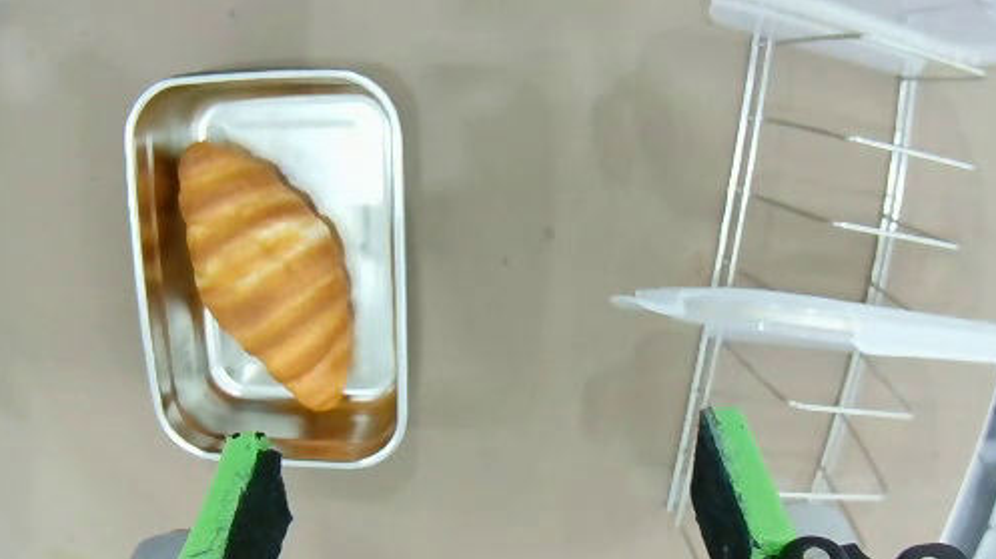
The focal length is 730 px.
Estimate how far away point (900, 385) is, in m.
0.377
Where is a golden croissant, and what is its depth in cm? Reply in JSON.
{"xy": [267, 259], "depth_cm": 32.7}
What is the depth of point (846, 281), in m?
0.363
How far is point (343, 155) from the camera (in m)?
0.356
